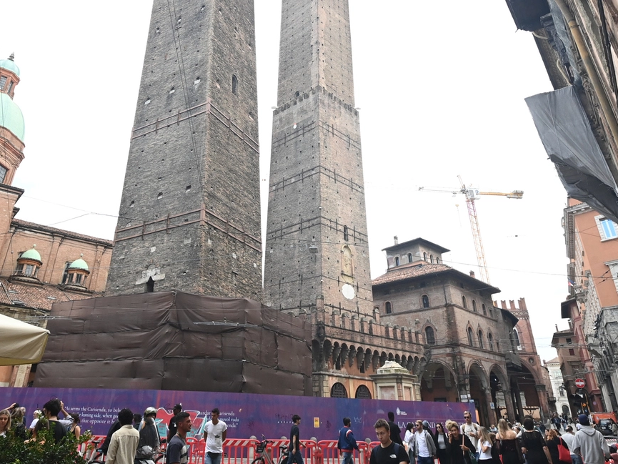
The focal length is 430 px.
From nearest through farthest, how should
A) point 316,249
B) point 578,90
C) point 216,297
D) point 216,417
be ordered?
point 216,417, point 578,90, point 216,297, point 316,249

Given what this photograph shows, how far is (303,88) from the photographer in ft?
101

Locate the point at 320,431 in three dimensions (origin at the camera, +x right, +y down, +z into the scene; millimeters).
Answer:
(281, 5348, 11697)

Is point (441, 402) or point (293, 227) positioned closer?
point (441, 402)

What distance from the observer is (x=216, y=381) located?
41.4 feet

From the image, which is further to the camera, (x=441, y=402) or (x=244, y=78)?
(x=244, y=78)

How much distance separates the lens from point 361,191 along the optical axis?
98.1ft

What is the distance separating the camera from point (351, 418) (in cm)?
1247

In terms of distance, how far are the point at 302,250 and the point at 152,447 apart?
2056cm

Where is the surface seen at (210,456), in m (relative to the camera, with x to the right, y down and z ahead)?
(-1.54, 3.49, 6.65)

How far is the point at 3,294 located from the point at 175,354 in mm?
13678

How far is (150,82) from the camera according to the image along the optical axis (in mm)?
19323

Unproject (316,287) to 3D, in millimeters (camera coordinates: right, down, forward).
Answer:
(378, 3000, 23769)

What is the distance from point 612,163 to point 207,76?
46.1ft

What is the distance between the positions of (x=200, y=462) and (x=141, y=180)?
12.0m

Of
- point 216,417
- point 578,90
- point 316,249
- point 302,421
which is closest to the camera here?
point 216,417

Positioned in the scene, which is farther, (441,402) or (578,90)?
(441,402)

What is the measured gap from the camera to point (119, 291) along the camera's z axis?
1552cm

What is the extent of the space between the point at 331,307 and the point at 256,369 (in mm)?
10327

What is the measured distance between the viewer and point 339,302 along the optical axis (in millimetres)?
24247

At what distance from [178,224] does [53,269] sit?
15.9m

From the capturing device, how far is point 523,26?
11052mm

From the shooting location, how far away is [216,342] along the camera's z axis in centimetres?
1317
